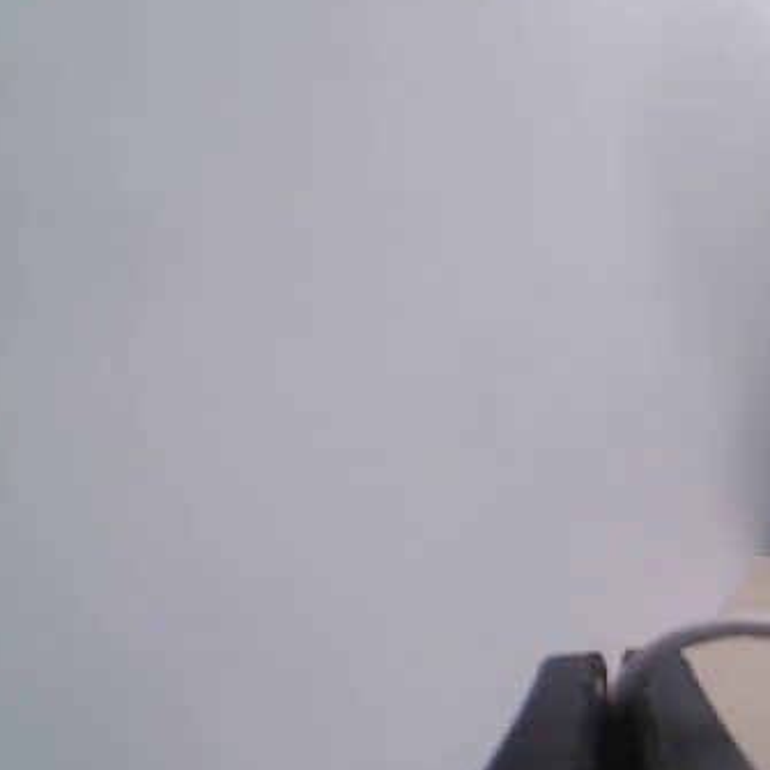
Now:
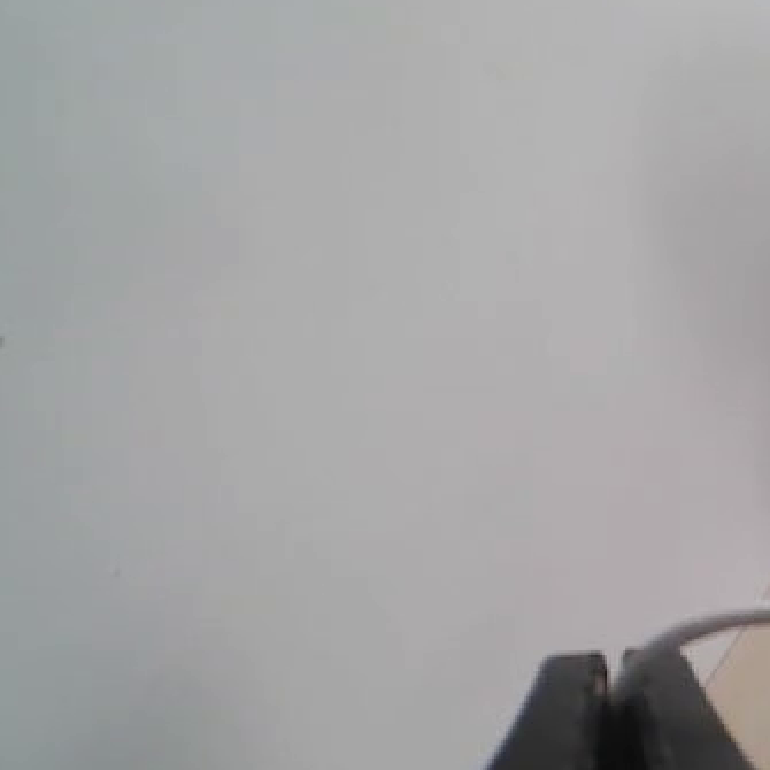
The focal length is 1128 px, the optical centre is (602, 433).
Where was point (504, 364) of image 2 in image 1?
[458, 411]
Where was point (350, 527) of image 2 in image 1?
[305, 563]
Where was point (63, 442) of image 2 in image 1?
[37, 476]
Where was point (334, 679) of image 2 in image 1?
[282, 708]
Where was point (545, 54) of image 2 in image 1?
[509, 123]
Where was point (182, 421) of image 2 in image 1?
[151, 459]
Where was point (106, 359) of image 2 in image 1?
[83, 399]
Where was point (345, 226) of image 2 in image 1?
[313, 279]
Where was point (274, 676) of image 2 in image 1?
[225, 704]
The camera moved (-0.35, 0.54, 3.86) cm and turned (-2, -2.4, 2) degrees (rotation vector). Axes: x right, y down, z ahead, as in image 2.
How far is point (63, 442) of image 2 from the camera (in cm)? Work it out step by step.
In image 1: (37, 476)
Lens distortion: small
With the camera's turn undone = (37, 476) rotated by (2, 2.4, -2) degrees = (97, 455)
Disparity in x = 97 - 63 = 34 px
Pixels from centre = 97 - 602 = -505 px
Depth = (focal length · move right - pixels from centre · move ahead) / disparity = (1128 · (-0.35) - (-505) · 3.86) / 34 = (-394.8 - (-1949.3)) / 34 = 1554.5 / 34 = 45.7 cm
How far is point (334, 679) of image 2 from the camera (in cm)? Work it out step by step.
In image 1: (282, 708)
Lens distortion: small
With the camera's turn undone = (282, 708) rotated by (2, 2.4, -2) degrees = (344, 674)
Disparity in x = 344 - 334 = 10 px
Pixels from centre = 344 - 602 = -258 px
Depth = (focal length · move right - pixels from centre · move ahead) / disparity = (1128 · (-0.35) - (-258) · 3.86) / 10 = (-394.8 - (-995.88)) / 10 = 601.08 / 10 = 60.1 cm
